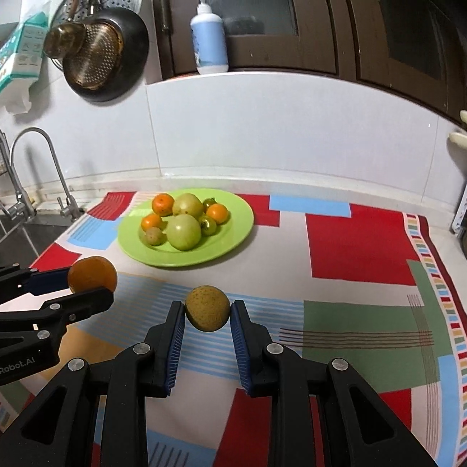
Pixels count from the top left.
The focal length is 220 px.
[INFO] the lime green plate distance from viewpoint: 32 centimetres
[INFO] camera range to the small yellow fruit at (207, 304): 11 centimetres
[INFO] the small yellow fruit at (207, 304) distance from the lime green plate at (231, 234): 21 centimetres
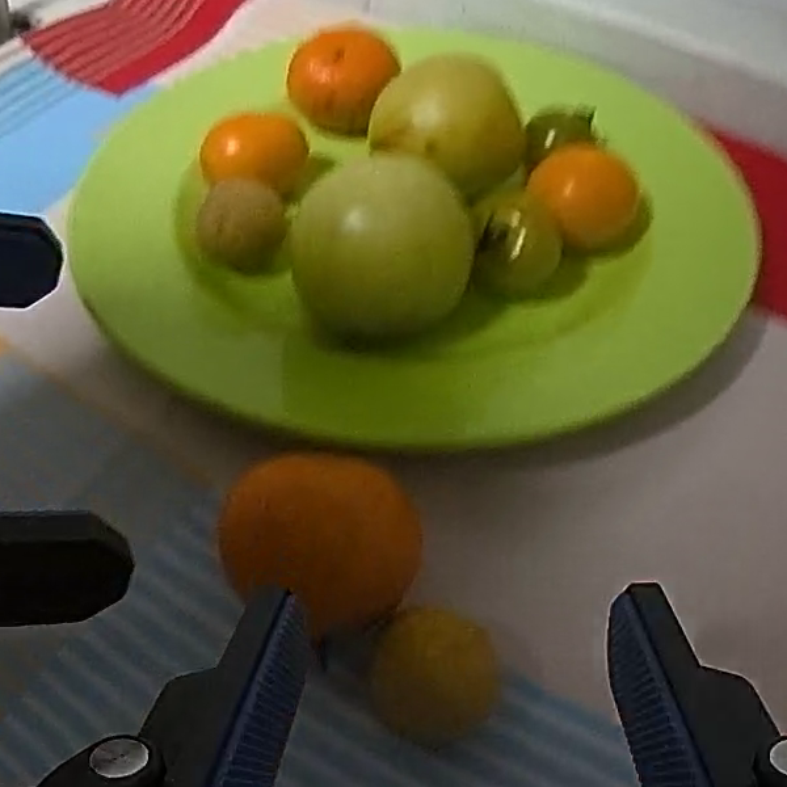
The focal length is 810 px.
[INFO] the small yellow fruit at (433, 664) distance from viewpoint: 14 centimetres
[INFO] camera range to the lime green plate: 20 centimetres
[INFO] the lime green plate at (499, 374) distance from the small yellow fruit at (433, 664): 8 centimetres
